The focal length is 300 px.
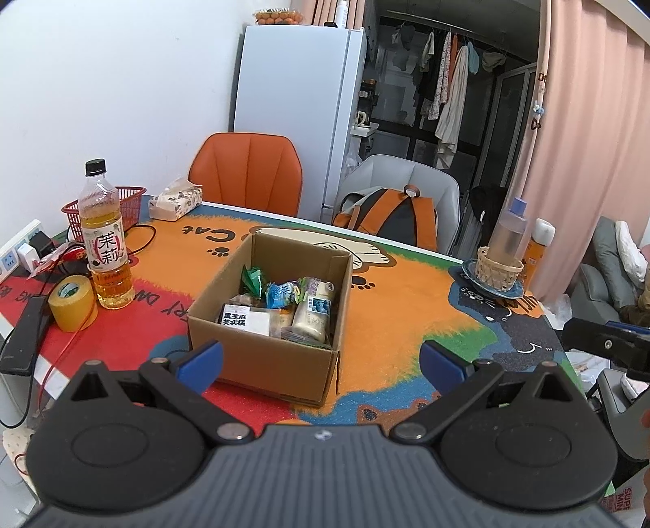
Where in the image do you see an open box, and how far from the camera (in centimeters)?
(267, 361), 28.0 centimeters

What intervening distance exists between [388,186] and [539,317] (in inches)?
28.81

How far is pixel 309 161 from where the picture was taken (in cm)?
128.3

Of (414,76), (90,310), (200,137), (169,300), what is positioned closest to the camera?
(90,310)

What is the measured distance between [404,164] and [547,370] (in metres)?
1.160

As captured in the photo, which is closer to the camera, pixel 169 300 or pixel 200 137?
pixel 169 300

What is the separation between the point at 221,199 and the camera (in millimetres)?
1210

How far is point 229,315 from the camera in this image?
0.328m

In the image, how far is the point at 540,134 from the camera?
127.2 centimetres

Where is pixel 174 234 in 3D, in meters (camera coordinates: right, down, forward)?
(-0.333, -0.082, 0.623)

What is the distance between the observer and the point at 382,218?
98.8 cm

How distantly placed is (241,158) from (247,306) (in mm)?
1025

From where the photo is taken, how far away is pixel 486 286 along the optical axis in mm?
572

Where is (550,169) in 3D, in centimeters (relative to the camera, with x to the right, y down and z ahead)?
(137.5, -61.1, 136.2)

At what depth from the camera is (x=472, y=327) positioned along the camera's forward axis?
494 millimetres

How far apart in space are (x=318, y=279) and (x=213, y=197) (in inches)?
35.91

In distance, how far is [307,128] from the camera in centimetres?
121.4
